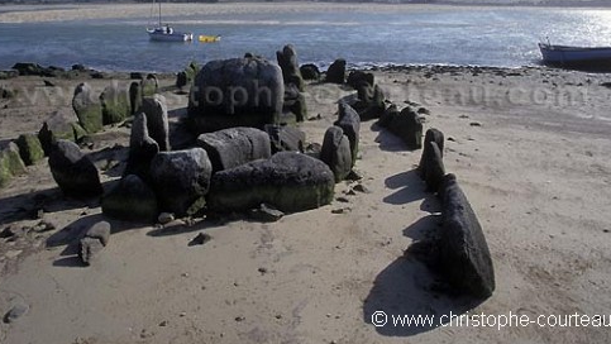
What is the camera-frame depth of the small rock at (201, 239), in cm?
636.3
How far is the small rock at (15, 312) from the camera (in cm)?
509.8
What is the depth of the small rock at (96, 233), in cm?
634.4
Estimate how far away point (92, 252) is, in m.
6.047
